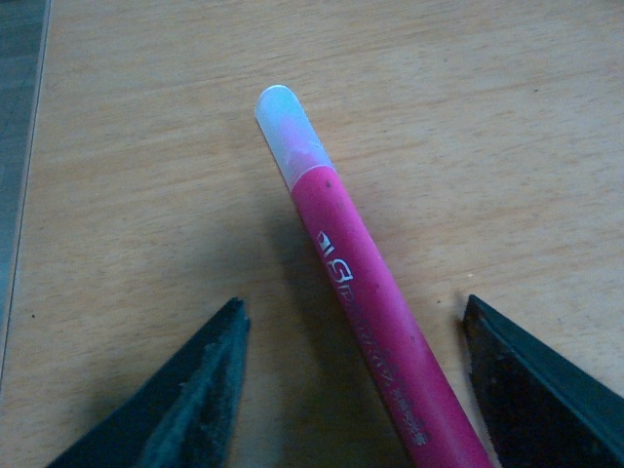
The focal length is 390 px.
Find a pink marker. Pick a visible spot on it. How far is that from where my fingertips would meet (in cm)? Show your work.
Where the fingertips would meet: pixel (351, 310), depth ~ 10.2 cm
Pink marker: pixel (385, 331), depth ~ 8.9 cm
Forward = object depth - fingertip depth = 8.9 - 10.2 = -1.3 cm
Right of the fingertips ~ 0.7 cm
Down from the fingertips ~ 0.3 cm
Distance = sqrt(forward**2 + right**2 + down**2) = sqrt((-1.3)**2 + 0.7**2 + 0.3**2) = 1.5 cm
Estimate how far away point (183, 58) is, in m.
0.149
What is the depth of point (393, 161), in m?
0.126
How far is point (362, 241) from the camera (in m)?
0.099
